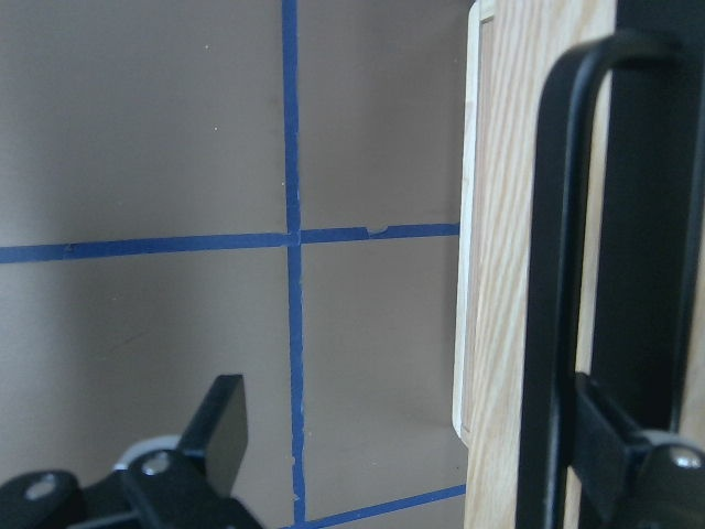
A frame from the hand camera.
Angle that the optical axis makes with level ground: 68 degrees
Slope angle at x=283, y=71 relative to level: 0 degrees
